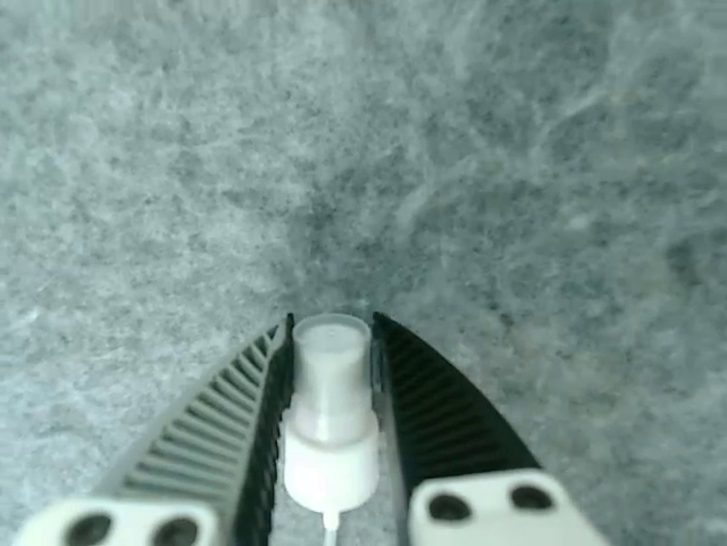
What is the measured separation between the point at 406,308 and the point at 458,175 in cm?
3.2

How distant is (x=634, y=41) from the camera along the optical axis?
0.096m

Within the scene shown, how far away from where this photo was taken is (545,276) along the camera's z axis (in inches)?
4.51

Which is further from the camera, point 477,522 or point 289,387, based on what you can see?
point 289,387

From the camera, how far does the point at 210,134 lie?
10.2cm

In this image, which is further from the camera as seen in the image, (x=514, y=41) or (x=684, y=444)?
(x=684, y=444)

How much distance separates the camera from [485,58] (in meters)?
0.097

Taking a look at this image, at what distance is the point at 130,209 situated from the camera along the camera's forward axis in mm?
108

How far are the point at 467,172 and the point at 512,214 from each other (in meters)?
0.014

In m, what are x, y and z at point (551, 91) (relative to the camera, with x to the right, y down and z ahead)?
(0.036, -0.036, 0.099)

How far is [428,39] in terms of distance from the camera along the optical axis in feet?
0.314

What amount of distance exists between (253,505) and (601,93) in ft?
0.322

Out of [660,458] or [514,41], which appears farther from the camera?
[660,458]

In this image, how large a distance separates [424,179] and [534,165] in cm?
2.3

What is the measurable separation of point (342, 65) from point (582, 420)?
102mm

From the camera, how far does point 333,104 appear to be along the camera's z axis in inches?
3.94

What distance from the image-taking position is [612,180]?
0.106 meters

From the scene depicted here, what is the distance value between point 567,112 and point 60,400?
13.3cm

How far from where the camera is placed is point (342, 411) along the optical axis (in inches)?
4.83

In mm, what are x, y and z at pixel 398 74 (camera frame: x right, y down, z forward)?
(7, -39, 98)

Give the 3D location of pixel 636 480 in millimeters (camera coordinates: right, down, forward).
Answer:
(73, 54, 138)
